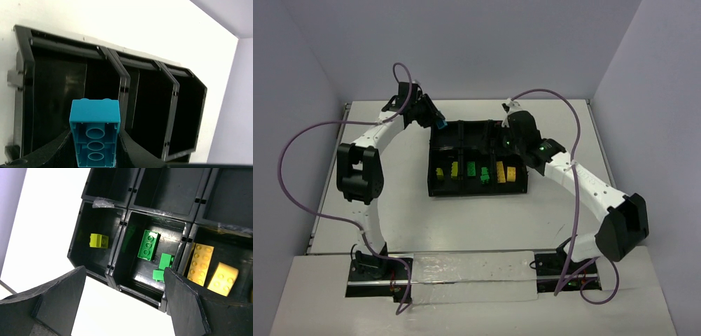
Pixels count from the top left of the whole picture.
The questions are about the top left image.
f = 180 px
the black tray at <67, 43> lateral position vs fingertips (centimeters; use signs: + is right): -3.9
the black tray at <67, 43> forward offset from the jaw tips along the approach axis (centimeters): 11.2
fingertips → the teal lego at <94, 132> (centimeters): 1.9
